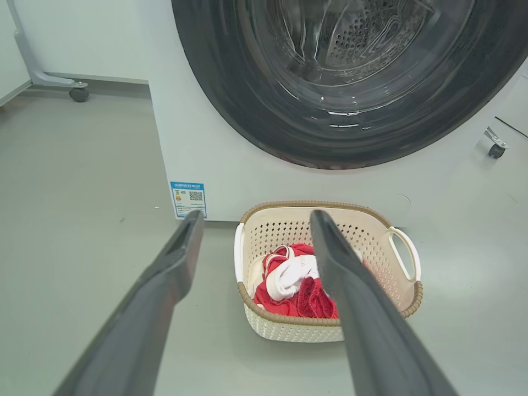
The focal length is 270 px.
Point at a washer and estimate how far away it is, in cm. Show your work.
Position in the image: (326, 99)
Edge pixels: (154, 112), (496, 112)
Apparent span = 496 - 154 = 342 px
True span ≈ 58.8 cm
Depth = focal length · true span / apparent span = 270 · 58.8 / 342 = 46.4 cm
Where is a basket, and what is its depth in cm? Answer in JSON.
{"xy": [273, 227], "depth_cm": 53.8}
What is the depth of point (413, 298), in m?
0.408
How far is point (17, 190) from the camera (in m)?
0.663
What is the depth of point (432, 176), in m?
0.541
